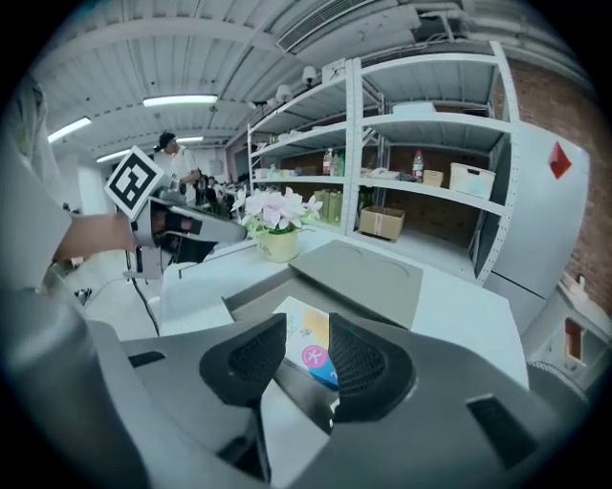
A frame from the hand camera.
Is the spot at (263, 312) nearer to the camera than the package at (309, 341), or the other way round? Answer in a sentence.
Checking the package at (309, 341) against the spot at (263, 312), the one with less depth is the package at (309, 341).
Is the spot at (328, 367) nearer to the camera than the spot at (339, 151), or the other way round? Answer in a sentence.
Checking the spot at (339, 151) against the spot at (328, 367), the one with less depth is the spot at (328, 367).
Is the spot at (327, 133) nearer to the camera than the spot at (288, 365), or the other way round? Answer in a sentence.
Checking the spot at (288, 365) against the spot at (327, 133), the one with less depth is the spot at (288, 365).
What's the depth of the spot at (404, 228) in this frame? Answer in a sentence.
The spot at (404, 228) is at a depth of 1.235 meters.
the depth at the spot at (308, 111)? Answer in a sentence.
Relative to the camera, the spot at (308, 111) sits at a depth of 1.320 meters.
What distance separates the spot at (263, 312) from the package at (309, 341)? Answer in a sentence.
The vector from the spot at (263, 312) to the package at (309, 341) has a length of 0.098 meters.
